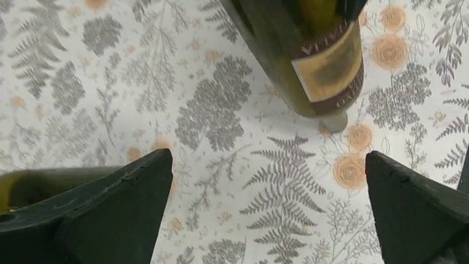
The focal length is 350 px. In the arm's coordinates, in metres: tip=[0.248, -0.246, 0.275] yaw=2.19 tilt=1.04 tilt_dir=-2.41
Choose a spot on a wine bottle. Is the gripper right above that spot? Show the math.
Wine bottle: at (14, 191)
Spot straight below the gripper: (311, 167)
Error right in the image ≈ -0.207 m
Error up in the image ≈ -0.022 m
Image right, in the arm's axes = (cos(yaw), sin(yaw)) = (cos(2.19), sin(2.19)) = (-0.580, 0.814)
Image up, in the arm's axes = (-sin(yaw), cos(yaw)) = (-0.814, -0.580)
Move = error right * image right + error up * image up = -0.207 * (-0.580, 0.814) + (-0.022) * (-0.814, -0.580) = (0.138, -0.156) m
Goal = tip + move = (0.248, -0.246) + (0.138, -0.156) = (0.386, -0.402) m
Distance to move = sqrt(0.138^2 + (-0.156)^2) = 0.208 m
Lined up (within 0.02 m)? 0.208 >= 0.02, so no
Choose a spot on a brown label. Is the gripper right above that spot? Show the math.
Brown label: at (327, 64)
Spot straight below the gripper: (311, 167)
Error right in the image ≈ 0.026 m
Error up in the image ≈ 0.060 m
Image right, in the arm's axes = (cos(yaw), sin(yaw)) = (cos(2.19), sin(2.19)) = (-0.580, 0.814)
Image up, in the arm's axes = (-sin(yaw), cos(yaw)) = (-0.814, -0.580)
Move = error right * image right + error up * image up = 0.026 * (-0.580, 0.814) + 0.060 * (-0.814, -0.580) = (-0.064, -0.014) m
Goal = tip + move = (0.248, -0.246) + (-0.064, -0.014) = (0.184, -0.260) m
Distance to move = sqrt((-0.064)^2 + (-0.014)^2) = 0.066 m
Lined up (within 0.02 m)? 0.066 >= 0.02, so no
